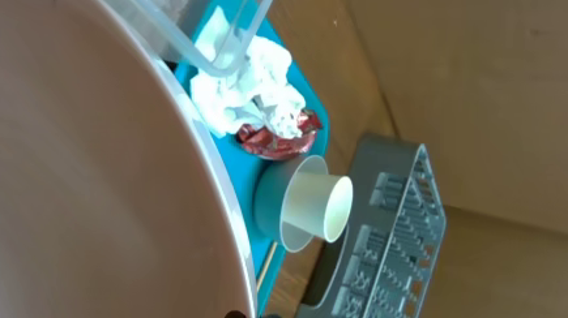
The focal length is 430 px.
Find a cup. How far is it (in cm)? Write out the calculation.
Position in the image: (302, 197)
Edge pixels: (255, 214), (352, 192)
Apparent size = sqrt((352 - 255)^2 + (214 - 192)^2) = 99 px
Actual size ≈ 11.6 cm
Depth = focal length * actual size / apparent size = 430 * 11.6 / 99 = 50.4 cm
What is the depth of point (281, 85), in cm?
46.2
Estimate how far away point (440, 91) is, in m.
0.710
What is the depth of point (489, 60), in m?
0.591
